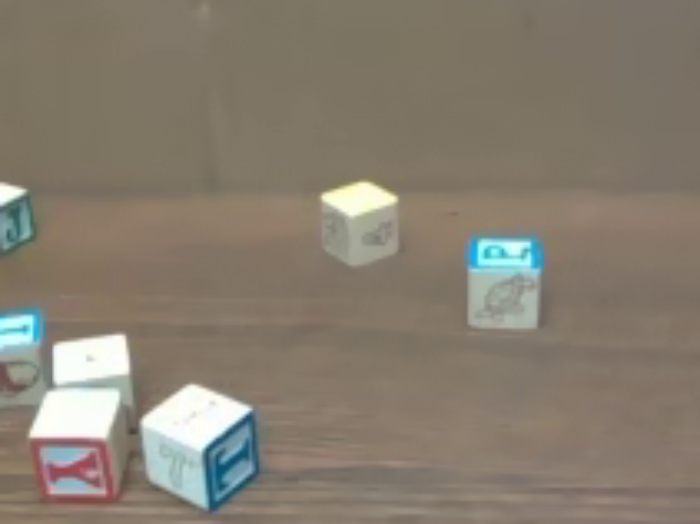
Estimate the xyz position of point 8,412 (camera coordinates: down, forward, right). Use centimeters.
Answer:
(6.5, 44.4, -14.5)

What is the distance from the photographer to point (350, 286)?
536 millimetres

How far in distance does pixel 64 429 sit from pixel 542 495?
0.556 ft

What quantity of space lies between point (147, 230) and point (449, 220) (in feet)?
0.544

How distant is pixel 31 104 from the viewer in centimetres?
64.3

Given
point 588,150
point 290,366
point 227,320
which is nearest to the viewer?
point 290,366

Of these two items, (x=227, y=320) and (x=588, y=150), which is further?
(x=588, y=150)

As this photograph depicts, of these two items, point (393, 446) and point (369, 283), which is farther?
point (369, 283)

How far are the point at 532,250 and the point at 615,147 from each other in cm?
15.0

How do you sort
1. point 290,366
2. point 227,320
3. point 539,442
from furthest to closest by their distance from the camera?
point 227,320 > point 290,366 > point 539,442

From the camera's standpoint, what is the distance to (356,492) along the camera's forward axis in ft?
1.311

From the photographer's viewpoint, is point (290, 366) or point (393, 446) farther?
point (290, 366)

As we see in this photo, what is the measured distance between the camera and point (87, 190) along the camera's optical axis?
0.664m

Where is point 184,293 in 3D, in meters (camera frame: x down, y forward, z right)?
(0.016, 0.534, -0.084)

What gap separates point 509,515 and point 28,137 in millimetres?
403

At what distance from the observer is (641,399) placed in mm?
449

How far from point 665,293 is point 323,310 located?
152mm

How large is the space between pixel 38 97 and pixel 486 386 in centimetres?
34.0

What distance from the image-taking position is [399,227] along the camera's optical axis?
1.942ft

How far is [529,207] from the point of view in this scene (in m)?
0.612

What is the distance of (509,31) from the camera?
59.2 cm

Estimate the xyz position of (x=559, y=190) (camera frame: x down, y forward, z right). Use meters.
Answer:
(-0.040, 0.629, 0.111)

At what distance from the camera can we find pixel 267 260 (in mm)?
565
